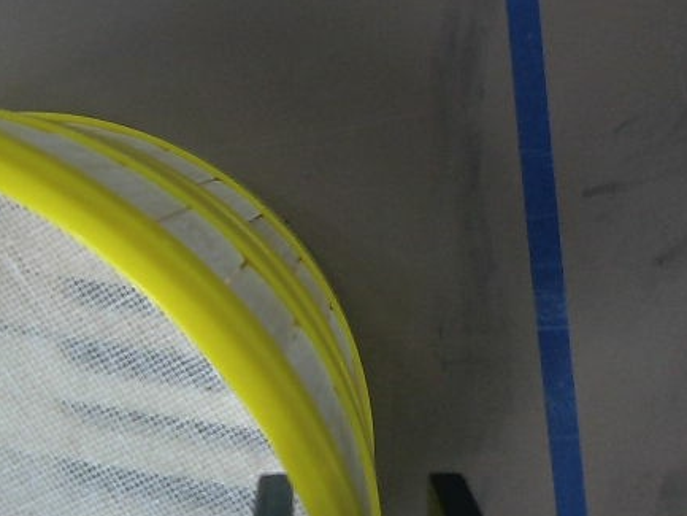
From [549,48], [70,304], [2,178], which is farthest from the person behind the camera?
[549,48]

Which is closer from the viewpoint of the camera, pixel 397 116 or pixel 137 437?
pixel 137 437

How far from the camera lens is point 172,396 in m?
0.160

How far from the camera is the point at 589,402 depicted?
0.247m

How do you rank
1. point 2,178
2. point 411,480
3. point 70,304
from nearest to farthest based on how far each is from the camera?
1. point 2,178
2. point 70,304
3. point 411,480

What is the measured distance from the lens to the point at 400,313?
0.245 meters

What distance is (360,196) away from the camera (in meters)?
0.240

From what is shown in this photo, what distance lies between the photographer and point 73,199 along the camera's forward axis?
0.120 metres

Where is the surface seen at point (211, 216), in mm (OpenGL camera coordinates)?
(-30, 9, -167)

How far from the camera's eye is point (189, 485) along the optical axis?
0.163m

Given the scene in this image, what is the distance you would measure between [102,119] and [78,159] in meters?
0.112

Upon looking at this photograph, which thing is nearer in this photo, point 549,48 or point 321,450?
point 321,450

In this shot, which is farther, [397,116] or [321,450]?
[397,116]

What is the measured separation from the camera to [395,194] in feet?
0.785

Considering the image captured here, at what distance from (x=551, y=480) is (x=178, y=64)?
0.608 ft

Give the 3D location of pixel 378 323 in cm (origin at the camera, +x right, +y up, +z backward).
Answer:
(1.2, -2.2, -24.5)

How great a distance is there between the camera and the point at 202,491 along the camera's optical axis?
163 millimetres

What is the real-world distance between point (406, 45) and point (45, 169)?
142 mm

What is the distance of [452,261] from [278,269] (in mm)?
83

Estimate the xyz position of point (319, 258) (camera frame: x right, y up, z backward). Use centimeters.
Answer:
(-0.8, 0.0, -24.3)

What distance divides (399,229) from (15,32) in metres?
0.143

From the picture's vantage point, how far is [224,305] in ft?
0.403

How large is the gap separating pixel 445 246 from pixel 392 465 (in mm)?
77
